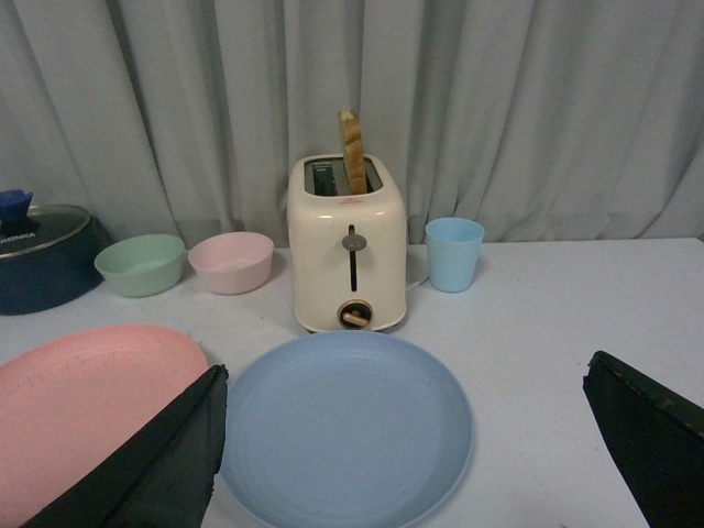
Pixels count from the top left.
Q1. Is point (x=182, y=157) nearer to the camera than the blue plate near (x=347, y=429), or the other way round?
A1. The blue plate near (x=347, y=429)

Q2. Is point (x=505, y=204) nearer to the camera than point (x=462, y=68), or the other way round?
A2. Point (x=462, y=68)

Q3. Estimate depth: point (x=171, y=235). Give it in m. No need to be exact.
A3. Around 0.66 metres

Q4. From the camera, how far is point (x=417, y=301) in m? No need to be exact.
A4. Around 0.58 metres

